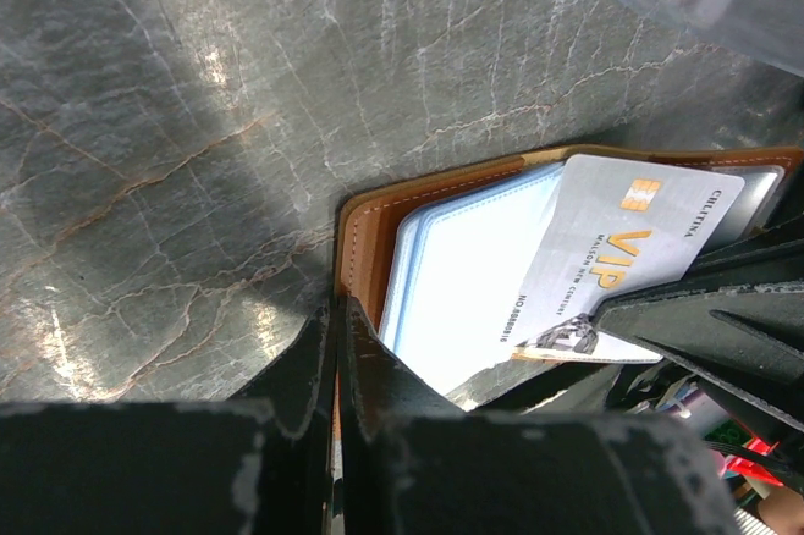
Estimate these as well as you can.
In the gripper's forward direction, the gap from the tips to the pale credit card at 639,210 measures 31 mm.
Taken left-right from the claw, the pale credit card at 639,210 is located 94 mm right.
